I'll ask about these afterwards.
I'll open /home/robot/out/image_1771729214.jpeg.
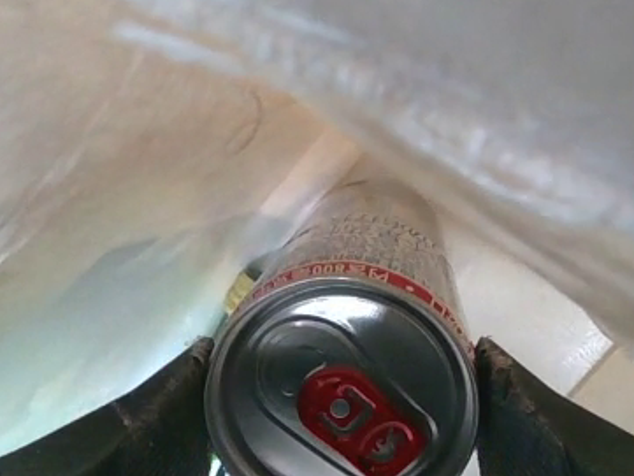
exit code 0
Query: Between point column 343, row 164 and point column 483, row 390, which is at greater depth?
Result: point column 343, row 164
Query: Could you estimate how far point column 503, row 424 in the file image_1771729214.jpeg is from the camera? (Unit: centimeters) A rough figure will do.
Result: 11
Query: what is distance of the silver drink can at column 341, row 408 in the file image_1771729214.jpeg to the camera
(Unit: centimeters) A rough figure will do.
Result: 12
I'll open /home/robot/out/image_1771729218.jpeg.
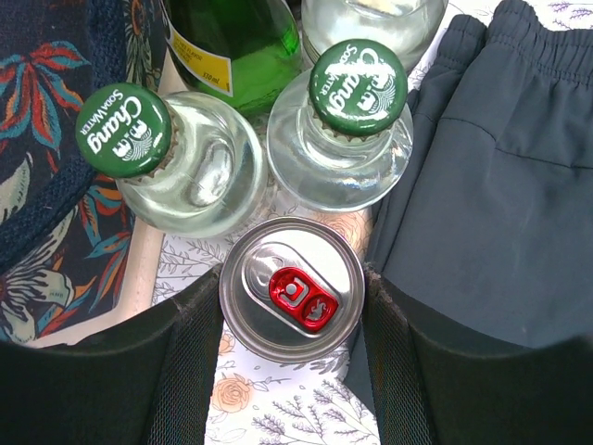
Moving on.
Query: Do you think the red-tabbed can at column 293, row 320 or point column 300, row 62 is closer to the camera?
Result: red-tabbed can at column 293, row 320
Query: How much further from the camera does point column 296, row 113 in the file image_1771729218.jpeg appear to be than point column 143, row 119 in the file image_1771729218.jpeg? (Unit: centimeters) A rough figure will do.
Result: 4
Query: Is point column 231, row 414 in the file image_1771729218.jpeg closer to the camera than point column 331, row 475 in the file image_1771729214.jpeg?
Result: no
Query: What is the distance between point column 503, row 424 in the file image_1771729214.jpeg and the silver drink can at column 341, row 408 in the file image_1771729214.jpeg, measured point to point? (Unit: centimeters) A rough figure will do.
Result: 3
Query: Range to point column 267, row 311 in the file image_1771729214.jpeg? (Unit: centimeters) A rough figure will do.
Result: 12
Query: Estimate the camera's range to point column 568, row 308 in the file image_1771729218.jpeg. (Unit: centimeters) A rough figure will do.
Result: 24
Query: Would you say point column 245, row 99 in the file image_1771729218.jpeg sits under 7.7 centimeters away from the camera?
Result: no
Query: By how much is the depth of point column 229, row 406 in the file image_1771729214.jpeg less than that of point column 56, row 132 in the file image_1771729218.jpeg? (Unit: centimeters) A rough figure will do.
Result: 2
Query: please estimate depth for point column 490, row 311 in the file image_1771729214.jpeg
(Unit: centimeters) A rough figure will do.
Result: 26
